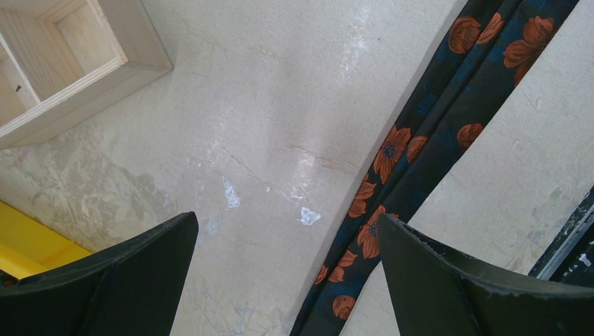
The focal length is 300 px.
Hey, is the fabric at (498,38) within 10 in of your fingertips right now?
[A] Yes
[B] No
[A]
